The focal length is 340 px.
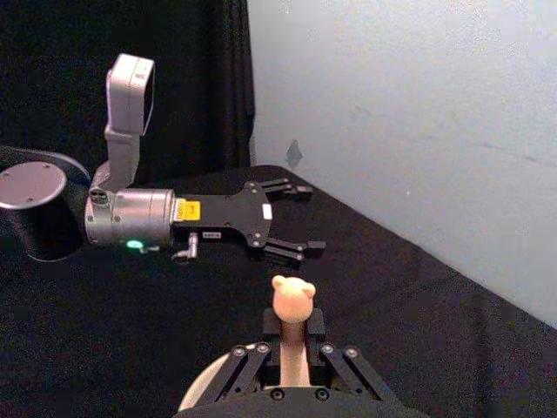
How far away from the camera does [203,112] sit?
0.920 m

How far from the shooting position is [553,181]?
36.4cm

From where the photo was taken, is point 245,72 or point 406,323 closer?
point 406,323

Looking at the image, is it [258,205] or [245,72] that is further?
[245,72]

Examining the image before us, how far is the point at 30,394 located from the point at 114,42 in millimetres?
735

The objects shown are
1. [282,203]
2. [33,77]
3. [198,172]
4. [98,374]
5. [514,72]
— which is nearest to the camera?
[98,374]

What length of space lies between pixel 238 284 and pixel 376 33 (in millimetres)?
429

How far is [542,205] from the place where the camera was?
0.378 m

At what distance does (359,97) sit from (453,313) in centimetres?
37.1

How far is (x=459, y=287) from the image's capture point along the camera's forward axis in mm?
446

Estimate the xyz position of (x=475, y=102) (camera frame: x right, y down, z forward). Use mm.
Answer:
(245, -131, 417)

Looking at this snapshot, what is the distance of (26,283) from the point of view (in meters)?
0.432

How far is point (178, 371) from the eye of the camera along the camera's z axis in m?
0.330

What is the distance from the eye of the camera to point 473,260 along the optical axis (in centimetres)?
46.5

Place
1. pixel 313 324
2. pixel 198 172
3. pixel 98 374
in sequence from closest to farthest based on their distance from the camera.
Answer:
1. pixel 313 324
2. pixel 98 374
3. pixel 198 172

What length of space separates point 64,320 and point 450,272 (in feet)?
1.612

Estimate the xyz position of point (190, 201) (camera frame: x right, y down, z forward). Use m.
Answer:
(-0.087, -0.008, 0.346)

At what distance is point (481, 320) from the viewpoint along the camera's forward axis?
1.291ft

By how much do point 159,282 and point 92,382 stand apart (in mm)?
151

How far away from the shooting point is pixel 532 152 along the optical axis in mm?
375

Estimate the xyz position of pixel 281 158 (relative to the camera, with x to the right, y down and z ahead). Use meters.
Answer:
(0.014, -0.127, 0.868)

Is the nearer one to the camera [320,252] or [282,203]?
[320,252]

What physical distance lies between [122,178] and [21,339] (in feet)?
0.734
